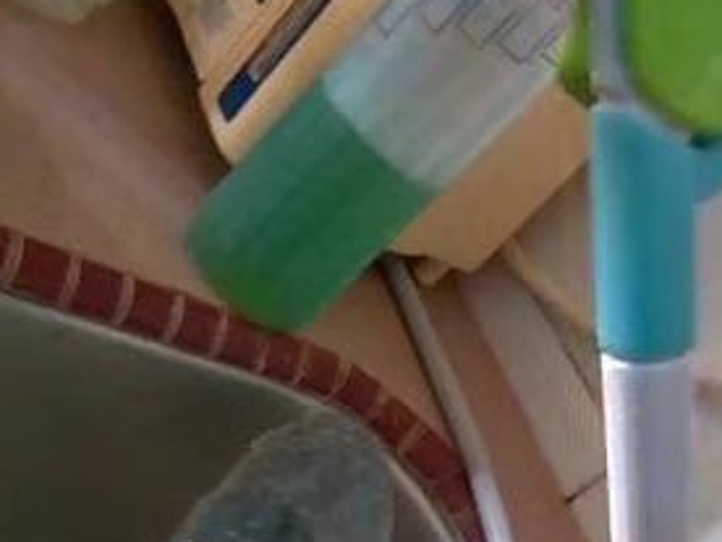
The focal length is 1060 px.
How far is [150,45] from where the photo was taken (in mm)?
498

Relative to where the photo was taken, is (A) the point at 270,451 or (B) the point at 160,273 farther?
(B) the point at 160,273

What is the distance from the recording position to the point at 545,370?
507mm

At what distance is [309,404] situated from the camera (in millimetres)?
411

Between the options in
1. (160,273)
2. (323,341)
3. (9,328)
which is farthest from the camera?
(323,341)

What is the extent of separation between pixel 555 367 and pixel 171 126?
0.205 metres

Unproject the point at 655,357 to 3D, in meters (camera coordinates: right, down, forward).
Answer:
(0.024, 0.007, 0.082)

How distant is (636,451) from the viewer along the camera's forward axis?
86mm

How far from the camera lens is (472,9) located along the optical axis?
0.345 m

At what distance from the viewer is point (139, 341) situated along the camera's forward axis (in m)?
0.367

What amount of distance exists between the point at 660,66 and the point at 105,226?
1.055ft

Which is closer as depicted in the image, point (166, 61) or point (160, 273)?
point (160, 273)

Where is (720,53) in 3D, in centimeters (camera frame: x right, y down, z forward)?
(2.7, -1.6, 7.7)

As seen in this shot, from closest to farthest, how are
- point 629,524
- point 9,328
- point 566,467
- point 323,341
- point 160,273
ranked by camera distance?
1. point 629,524
2. point 9,328
3. point 160,273
4. point 323,341
5. point 566,467

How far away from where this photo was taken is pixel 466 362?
504mm

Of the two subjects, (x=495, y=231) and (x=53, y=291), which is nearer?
(x=53, y=291)

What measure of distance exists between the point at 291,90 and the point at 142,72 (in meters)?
0.097

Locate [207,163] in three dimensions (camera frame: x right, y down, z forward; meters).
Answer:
(-0.061, -0.043, 0.456)

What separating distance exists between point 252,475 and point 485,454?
1.161 ft

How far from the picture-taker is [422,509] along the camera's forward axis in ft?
1.344

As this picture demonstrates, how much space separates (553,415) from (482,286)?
84 mm

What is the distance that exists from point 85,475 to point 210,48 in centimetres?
17.8

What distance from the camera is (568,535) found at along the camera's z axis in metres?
0.451
